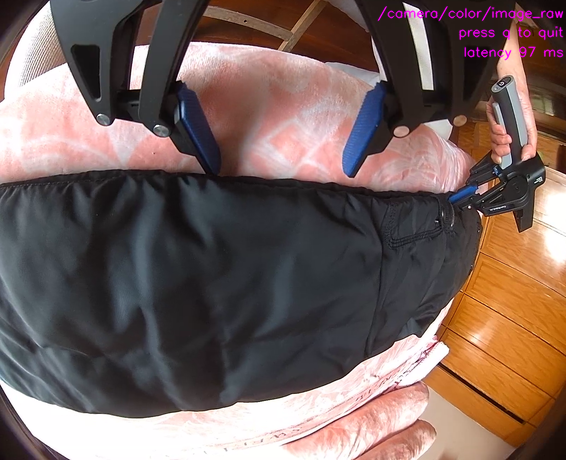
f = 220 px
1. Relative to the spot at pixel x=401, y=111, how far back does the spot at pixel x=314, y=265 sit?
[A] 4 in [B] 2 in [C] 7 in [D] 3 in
D
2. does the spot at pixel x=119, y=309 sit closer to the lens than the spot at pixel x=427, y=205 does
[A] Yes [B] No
A
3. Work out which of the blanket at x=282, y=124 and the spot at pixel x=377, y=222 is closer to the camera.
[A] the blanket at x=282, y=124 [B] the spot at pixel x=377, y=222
A
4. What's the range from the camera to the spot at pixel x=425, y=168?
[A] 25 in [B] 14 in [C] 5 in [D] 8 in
D
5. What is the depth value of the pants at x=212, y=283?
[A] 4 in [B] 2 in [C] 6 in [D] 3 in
A
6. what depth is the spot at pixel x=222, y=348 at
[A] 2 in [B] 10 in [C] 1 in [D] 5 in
D
